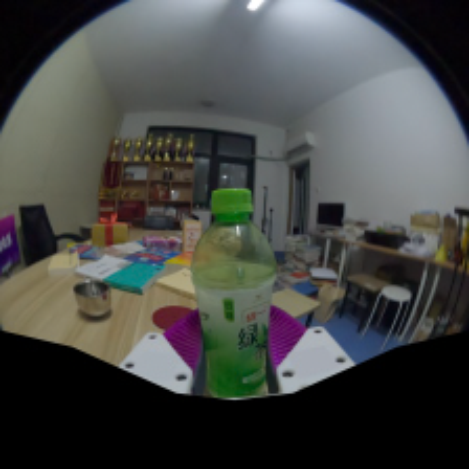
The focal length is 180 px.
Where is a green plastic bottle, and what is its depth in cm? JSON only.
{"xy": [235, 304], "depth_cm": 9.1}
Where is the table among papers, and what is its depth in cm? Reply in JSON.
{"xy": [135, 310], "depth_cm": 30.0}
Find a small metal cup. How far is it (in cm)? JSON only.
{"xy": [93, 300], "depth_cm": 23.4}
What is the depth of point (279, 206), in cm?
376.7
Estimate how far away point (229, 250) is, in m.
0.093
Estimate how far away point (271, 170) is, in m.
3.642
